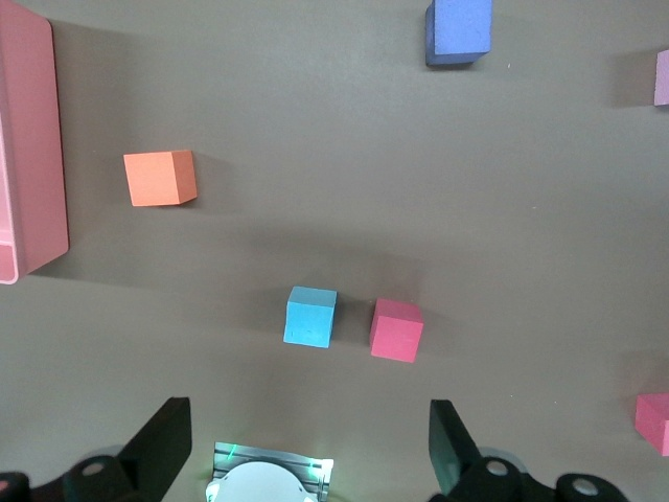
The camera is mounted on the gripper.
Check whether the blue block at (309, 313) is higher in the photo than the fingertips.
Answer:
yes
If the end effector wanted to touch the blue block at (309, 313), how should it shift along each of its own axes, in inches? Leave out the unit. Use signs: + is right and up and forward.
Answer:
-1.0, -1.7, 14.0
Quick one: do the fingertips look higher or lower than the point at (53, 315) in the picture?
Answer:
lower
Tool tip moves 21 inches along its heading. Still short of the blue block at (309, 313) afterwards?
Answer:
no
